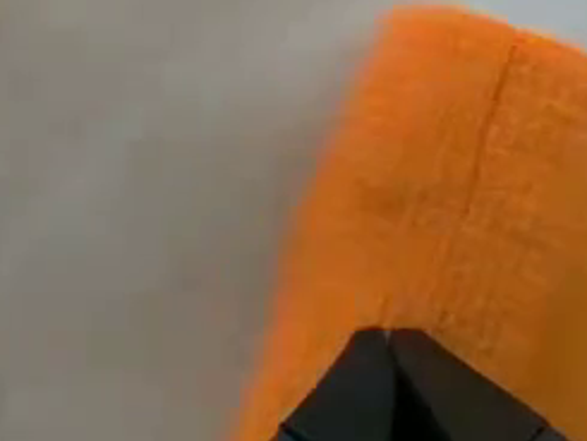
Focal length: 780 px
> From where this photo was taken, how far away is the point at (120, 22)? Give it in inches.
It's about 4.9 in away.
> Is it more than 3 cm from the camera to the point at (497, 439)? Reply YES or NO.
YES.
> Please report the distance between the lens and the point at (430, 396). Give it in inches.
It's about 3.2 in away.
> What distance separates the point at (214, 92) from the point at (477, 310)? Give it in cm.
Around 5.5 cm.
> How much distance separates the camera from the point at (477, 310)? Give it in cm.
12.1 cm, roughly.
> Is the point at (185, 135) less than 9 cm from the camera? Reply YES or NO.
NO.
